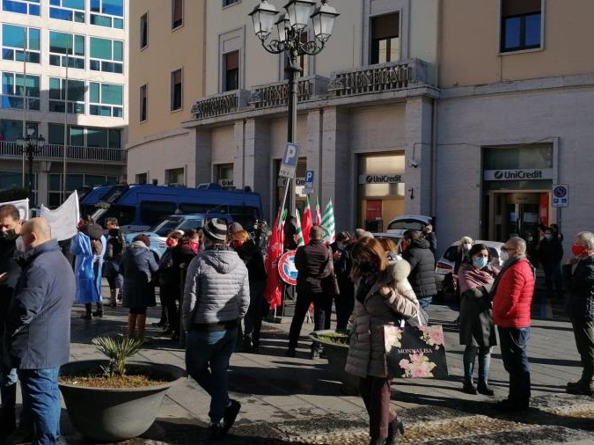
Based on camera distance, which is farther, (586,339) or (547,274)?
(547,274)

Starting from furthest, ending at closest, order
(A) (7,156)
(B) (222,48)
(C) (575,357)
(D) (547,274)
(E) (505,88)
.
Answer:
(A) (7,156)
(B) (222,48)
(E) (505,88)
(D) (547,274)
(C) (575,357)

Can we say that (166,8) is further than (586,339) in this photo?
Yes

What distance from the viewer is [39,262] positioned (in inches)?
178

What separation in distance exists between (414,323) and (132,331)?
16.4ft

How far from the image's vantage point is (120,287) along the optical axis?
46.4 ft

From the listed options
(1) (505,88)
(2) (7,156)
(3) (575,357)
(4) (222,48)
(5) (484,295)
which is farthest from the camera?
(2) (7,156)

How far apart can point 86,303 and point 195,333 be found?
6.30 meters

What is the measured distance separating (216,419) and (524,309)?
10.4 feet

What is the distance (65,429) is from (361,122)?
2067 cm

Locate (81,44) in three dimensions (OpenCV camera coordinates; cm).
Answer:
(-1451, -1201, 4725)

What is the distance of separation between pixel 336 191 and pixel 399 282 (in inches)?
782

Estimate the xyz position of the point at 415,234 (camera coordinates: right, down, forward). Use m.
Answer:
(1.56, 0.16, 9.62)

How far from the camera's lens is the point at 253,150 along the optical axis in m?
28.2

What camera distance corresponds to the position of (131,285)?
30.6ft

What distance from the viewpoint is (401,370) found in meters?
5.34

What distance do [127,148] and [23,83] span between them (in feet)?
35.6

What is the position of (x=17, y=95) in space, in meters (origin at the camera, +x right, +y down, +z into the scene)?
(-18.07, -8.23, 45.01)

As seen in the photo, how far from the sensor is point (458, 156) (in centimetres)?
2293

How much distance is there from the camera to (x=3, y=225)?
5.28m

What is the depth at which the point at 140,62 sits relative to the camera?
38028 millimetres

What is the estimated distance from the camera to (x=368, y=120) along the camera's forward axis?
2501 centimetres

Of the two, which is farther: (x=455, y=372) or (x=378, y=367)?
(x=455, y=372)
